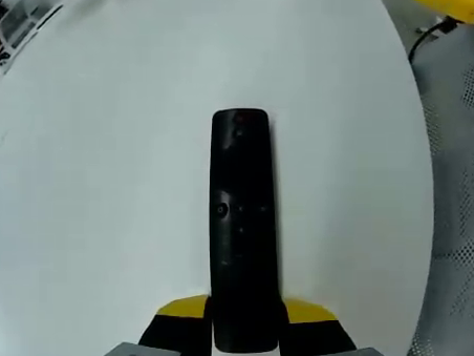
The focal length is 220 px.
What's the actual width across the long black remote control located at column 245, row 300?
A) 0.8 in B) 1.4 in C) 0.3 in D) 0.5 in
B
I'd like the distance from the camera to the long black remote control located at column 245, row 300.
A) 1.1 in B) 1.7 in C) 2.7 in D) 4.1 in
D
